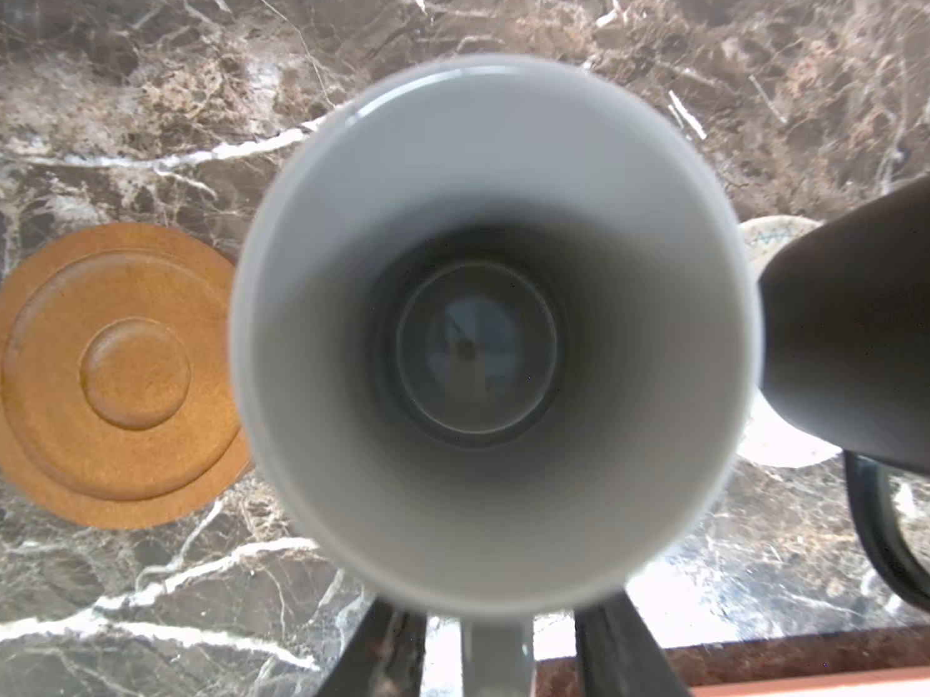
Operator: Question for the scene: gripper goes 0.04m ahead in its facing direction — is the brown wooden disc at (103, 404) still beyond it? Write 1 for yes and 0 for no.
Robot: 1
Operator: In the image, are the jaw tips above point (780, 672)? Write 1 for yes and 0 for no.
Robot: 1
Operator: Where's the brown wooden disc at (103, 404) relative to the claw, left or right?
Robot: Left
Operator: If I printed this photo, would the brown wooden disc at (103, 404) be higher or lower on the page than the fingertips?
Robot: Higher
